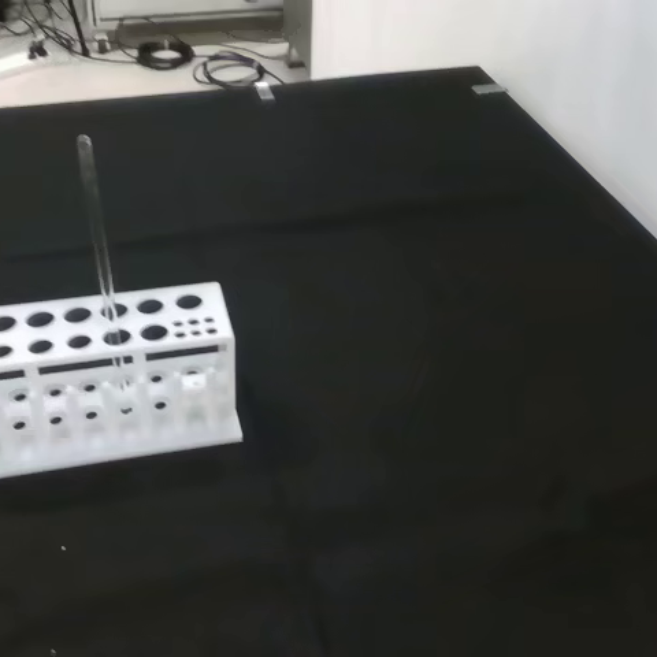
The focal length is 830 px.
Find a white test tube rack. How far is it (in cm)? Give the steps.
Pixel: (81, 377)
Endpoints: (70, 299), (93, 461)
Apparent size = √((93 - 70)² + (461 - 299)²) = 164 px
True size ≈ 13.1 cm
Depth = focal length × true size / apparent size = 830 × 13.1 / 164 = 66.3 cm
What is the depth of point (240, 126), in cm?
108.4
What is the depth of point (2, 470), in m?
0.650
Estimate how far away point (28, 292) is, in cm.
82.1
